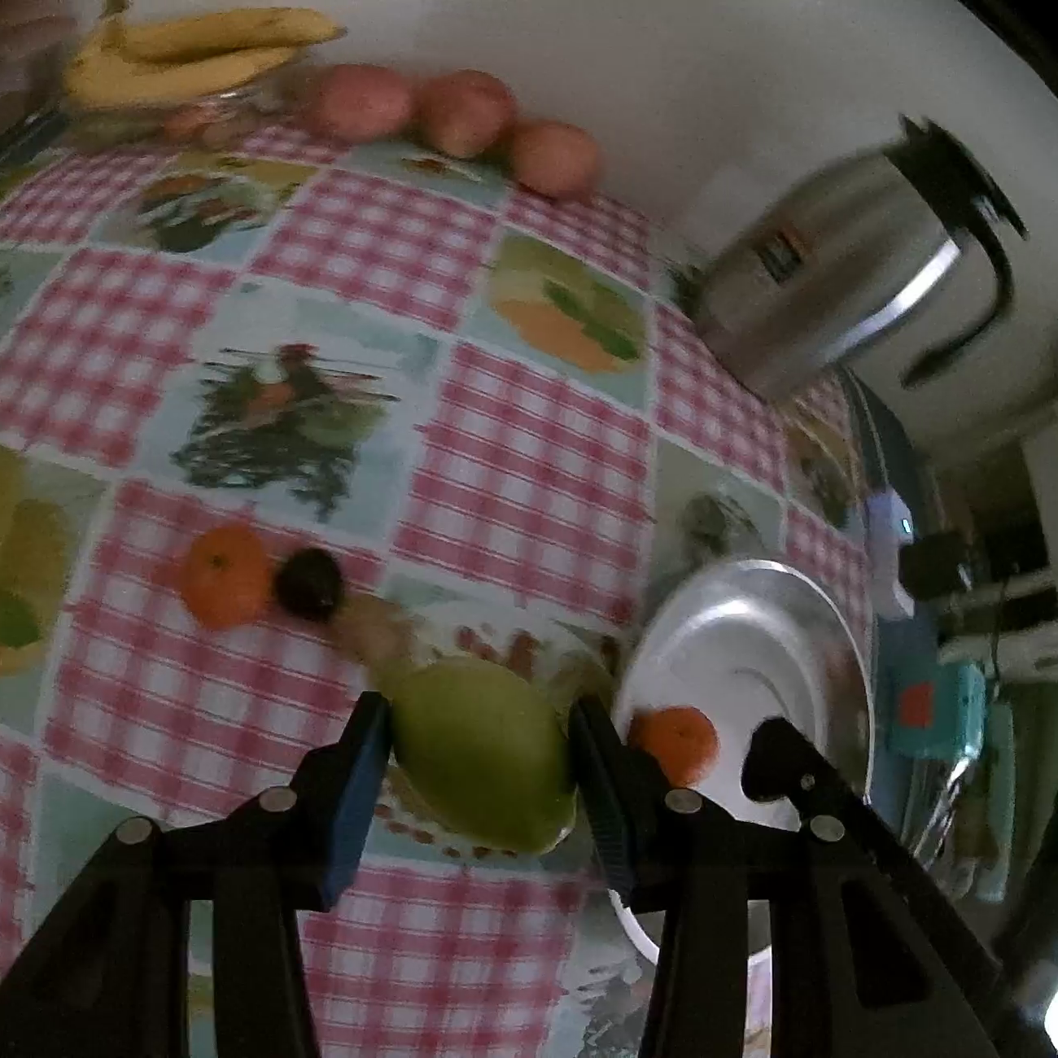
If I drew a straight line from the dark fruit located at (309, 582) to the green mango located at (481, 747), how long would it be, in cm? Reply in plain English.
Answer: Taking depth into account, the dark fruit located at (309, 582) and the green mango located at (481, 747) are 10.2cm apart.
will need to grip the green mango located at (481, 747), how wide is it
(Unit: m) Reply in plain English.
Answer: To grasp the green mango located at (481, 747), the gripper must open about 0.038m.
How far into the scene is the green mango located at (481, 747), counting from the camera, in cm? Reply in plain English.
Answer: Seen from the camera, the green mango located at (481, 747) lies at a depth of 9.7cm.
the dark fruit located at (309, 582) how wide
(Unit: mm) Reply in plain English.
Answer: The estimated width of the dark fruit located at (309, 582) is 26mm.
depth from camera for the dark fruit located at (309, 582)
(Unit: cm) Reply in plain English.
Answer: The z-distance from the camera to the dark fruit located at (309, 582) is 17.3cm.
